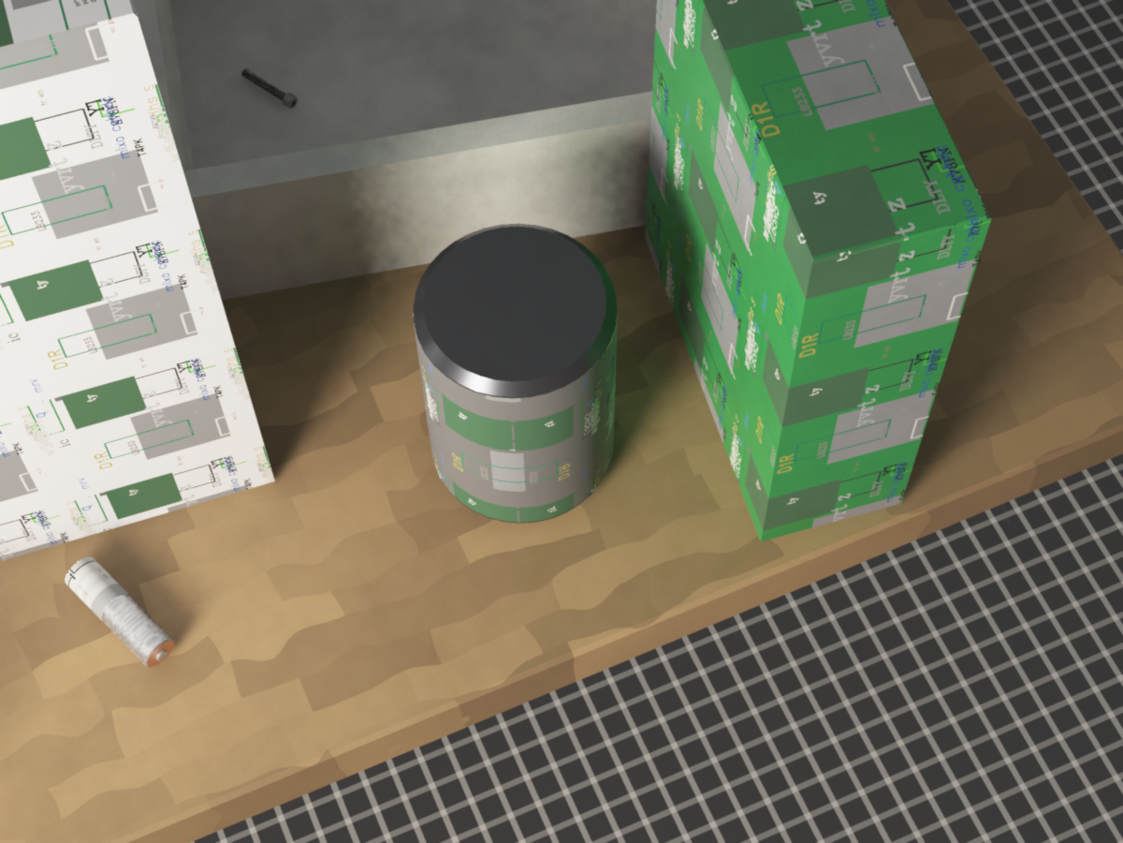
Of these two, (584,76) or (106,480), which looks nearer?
(106,480)

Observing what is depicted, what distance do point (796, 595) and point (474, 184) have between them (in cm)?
105.9

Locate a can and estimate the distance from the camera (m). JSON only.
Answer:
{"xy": [517, 370], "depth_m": 0.703}

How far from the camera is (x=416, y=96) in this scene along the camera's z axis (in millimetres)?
897

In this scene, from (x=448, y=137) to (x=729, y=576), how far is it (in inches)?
8.18

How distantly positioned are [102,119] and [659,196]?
28.3cm

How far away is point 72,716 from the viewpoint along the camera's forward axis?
75.9 centimetres

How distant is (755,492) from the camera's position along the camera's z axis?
2.547ft

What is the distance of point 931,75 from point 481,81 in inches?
8.05

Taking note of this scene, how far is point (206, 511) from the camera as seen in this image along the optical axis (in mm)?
800

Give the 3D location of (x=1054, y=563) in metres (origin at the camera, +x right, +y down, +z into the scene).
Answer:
(0.452, 0.130, 1.824)

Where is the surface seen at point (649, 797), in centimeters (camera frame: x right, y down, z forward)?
(7.6, 32.5, 172.0)

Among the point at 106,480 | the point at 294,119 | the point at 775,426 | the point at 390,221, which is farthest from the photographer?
the point at 294,119

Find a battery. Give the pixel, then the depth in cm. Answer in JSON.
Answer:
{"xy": [120, 612], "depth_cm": 76.4}

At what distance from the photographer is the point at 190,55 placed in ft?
2.98

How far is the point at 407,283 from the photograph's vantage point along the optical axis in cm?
85.2

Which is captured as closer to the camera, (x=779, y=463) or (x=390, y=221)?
(x=779, y=463)

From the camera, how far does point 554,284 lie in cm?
72.1

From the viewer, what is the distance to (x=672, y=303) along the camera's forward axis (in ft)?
2.76
